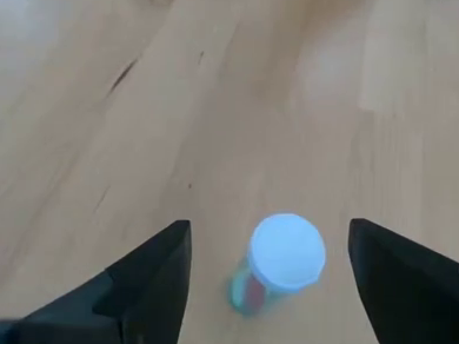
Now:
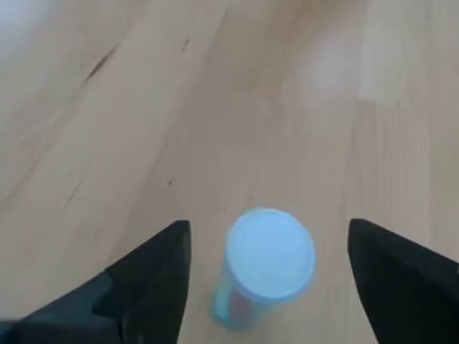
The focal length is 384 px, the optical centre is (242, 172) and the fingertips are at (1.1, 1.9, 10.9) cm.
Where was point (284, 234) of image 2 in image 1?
[300, 236]
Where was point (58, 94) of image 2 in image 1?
[86, 103]
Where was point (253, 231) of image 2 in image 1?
[274, 233]
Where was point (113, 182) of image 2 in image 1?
[138, 184]
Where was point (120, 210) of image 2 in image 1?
[145, 210]
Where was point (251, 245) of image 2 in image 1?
[272, 245]
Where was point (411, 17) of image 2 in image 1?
[408, 30]
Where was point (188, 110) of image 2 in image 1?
[204, 118]
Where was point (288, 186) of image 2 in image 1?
[296, 189]
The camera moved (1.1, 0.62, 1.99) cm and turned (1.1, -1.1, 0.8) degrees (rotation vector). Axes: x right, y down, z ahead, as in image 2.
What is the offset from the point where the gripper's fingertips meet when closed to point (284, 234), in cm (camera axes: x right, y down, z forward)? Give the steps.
In image 1: (300, 236)
Lens distortion: small
Corrected for the turn = (300, 236) rotated by (-1.1, 1.1, -0.8) degrees = (309, 243)
Shift in x = 309 − 284 = 25 px
Pixels from centre = 309 − 242 = 67 px
Depth = (focal length × move right − pixels from centre × move ahead) ÷ shift = (384 × 1.1 − 67 × 1.99) ÷ 25 = (422.4 − 133.33) ÷ 25 = 289.07 ÷ 25 = 11.6 cm
Right of the camera = (x − centre x) × depth ÷ focal length = (284 − 242) × 11.6 ÷ 384 = 1.3 cm
Down from the camera = (y − centre y) × depth ÷ focal length = (234 − 172) × 11.6 ÷ 384 = 1.9 cm
From the fingertips = (right, down, depth) − fingertips = (1.3, 1.9, 11.6) − (1.1, 1.9, 10.9) = (0.2, 0.0, 0.7) cm
Between the fingers? maybe
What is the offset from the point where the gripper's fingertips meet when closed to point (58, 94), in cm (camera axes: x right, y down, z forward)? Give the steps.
In image 1: (86, 103)
Lens distortion: small
Corrected for the turn = (86, 103) rotated by (-1.1, 1.1, -0.8) degrees = (94, 113)
Shift in x = 94 − 58 = 36 px
Pixels from centre = 94 − 242 = -148 px
Depth = (focal length × move right − pixels from centre × move ahead) ÷ shift = (384 × 1.1 − (-148) × 1.99) ÷ 36 = (422.4 − (-294.52)) ÷ 36 = 716.92 ÷ 36 = 19.9 cm
Right of the camera = (x − centre x) × depth ÷ focal length = (58 − 242) × 19.9 ÷ 384 = -9.5 cm
Down from the camera = (y − centre y) × depth ÷ focal length = (94 − 172) × 19.9 ÷ 384 = -4.0 cm
From the fingertips = (right, down, depth) − fingertips = (-9.5, -4.0, 19.9) − (1.1, 1.9, 10.9) = (-10.6, -5.9, 9.0) cm
Between the fingers? no
